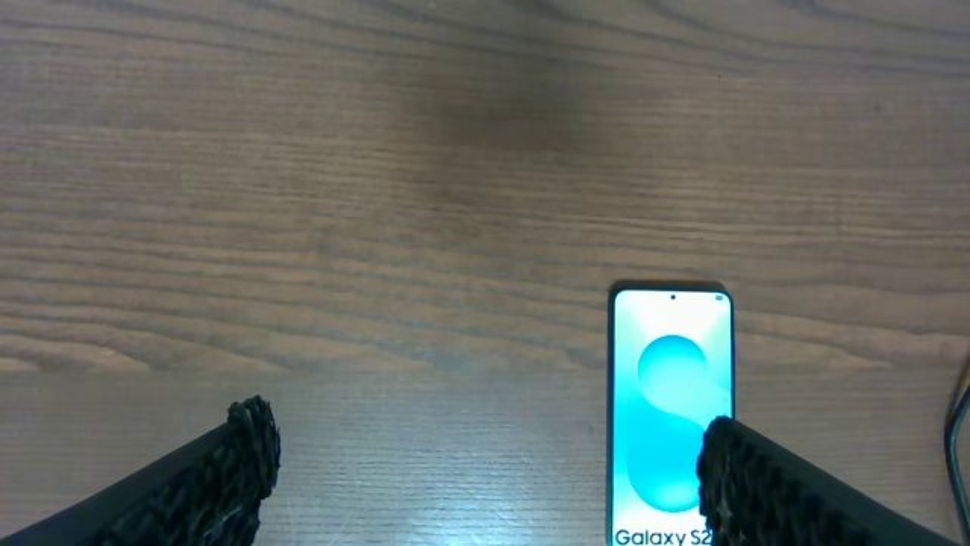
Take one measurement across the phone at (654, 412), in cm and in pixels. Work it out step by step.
Physical size ~ 7.3 cm
Opposite edges: (609, 412), (732, 414)
Apparent size = sqrt((732 - 609)**2 + (414 - 412)**2) = 123 px
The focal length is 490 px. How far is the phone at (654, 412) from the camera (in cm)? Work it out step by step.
Depth = focal length * physical size / apparent size = 490 * 7.3 / 123 = 29.1 cm
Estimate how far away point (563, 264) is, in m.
0.299
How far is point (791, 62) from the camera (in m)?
0.321
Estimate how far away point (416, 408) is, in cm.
28.6
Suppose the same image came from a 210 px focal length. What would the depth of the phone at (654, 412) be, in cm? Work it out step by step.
Depth = focal length * physical size / apparent size = 210 * 7.3 / 123 = 12.5 cm
